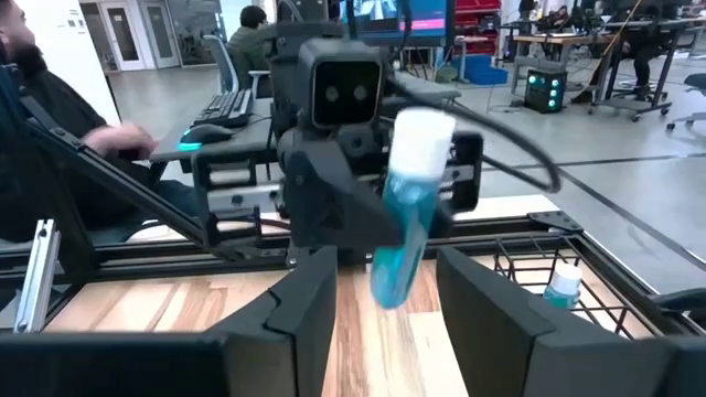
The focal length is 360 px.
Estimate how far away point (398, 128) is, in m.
0.13
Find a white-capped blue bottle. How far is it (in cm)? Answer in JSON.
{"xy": [425, 126], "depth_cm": 12.9}
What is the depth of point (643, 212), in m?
2.33
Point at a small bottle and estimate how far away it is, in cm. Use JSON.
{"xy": [563, 292], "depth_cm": 32.8}
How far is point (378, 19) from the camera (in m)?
0.89
